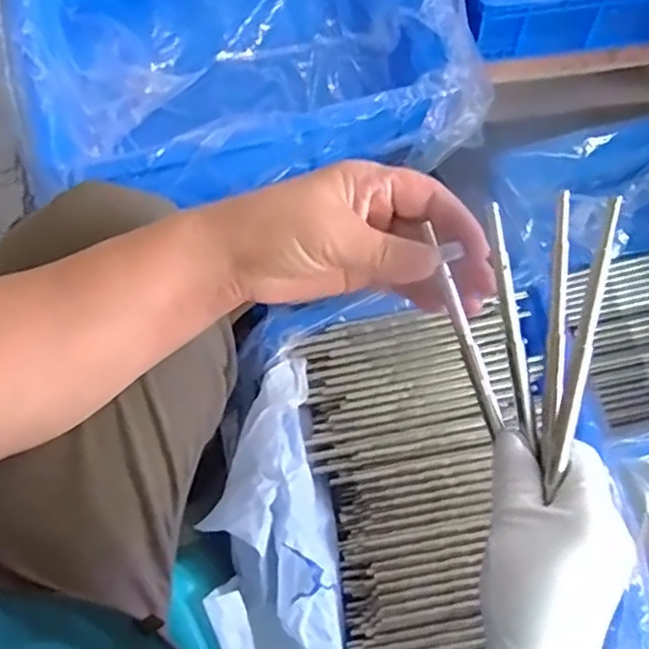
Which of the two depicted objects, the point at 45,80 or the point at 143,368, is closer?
the point at 143,368

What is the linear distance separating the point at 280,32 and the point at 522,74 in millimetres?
336

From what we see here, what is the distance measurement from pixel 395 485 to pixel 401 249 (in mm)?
373

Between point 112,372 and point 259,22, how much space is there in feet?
1.885

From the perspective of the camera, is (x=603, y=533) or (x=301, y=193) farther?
(x=301, y=193)

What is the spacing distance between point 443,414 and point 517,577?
37.5cm

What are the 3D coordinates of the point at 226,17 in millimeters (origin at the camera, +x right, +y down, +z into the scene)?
(-114, -358, 801)

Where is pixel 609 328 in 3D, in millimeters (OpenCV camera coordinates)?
(386, 6, 874)

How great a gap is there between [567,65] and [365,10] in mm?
310

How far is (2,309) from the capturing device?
0.350m

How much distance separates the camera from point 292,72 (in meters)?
0.778

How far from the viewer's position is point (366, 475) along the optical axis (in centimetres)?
66.0

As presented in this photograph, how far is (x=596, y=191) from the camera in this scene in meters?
0.950

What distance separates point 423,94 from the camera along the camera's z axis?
637 mm

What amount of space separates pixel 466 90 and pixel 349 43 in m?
0.193

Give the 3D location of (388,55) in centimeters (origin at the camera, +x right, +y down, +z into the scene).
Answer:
(7.4, -30.5, 76.6)

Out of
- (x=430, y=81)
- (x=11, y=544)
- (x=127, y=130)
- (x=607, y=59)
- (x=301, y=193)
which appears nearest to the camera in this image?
(x=301, y=193)

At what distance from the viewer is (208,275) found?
0.349 metres

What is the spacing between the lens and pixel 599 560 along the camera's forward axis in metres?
0.291

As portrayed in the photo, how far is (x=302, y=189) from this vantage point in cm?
34.5

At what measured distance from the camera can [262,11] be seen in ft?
2.612

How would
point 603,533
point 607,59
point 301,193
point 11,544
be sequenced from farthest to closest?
point 607,59, point 11,544, point 301,193, point 603,533

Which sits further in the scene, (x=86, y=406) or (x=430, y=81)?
(x=430, y=81)
